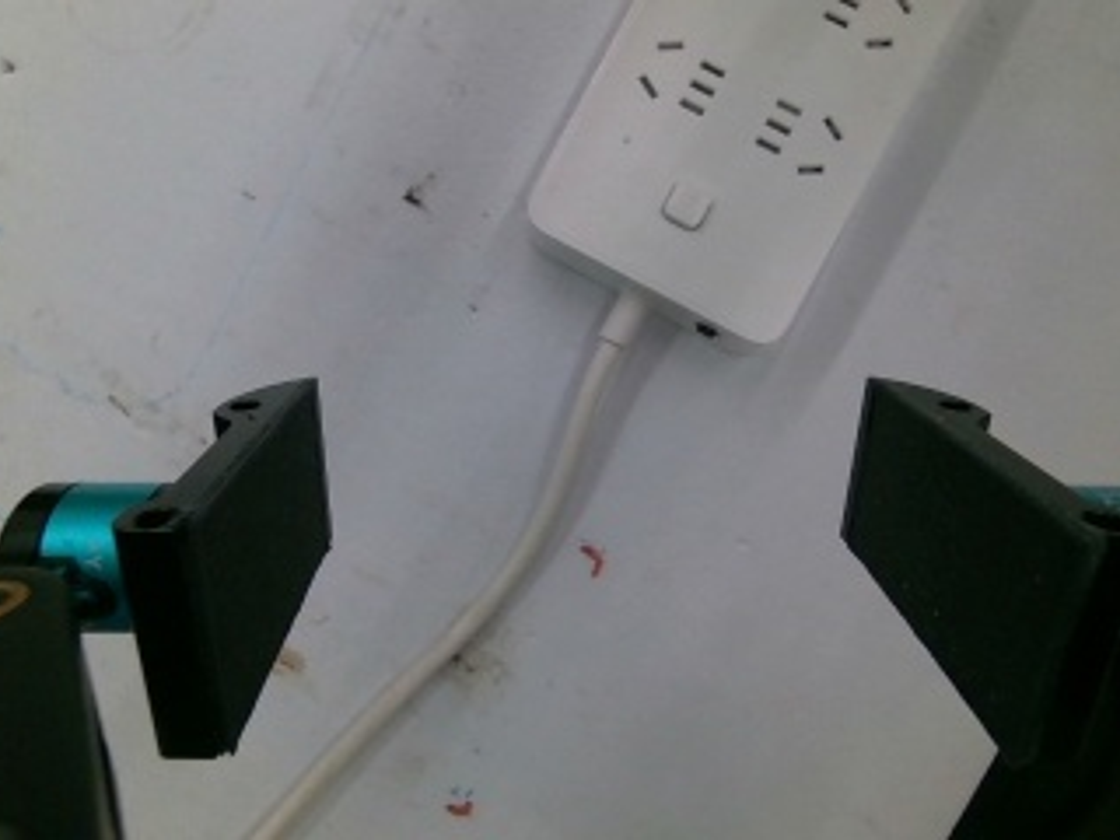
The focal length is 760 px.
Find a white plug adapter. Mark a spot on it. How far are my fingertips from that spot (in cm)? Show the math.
Where the fingertips would meet: pixel (586, 470), depth ≈ 11.4 cm
White plug adapter: pixel (747, 99), depth ≈ 22.2 cm
Forward = object depth - fingertip depth = 22.2 - 11.4 = 10.8 cm
Right of the fingertips ≈ 5.6 cm
Down from the fingertips ≈ -10.1 cm
Straight-line distance = √(forward² + right² + down²) = √(10.8² + 5.6² + (-10.1)²) = 15.8 cm
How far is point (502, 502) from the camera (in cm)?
25.4
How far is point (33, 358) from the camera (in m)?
0.27
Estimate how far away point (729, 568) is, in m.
0.25
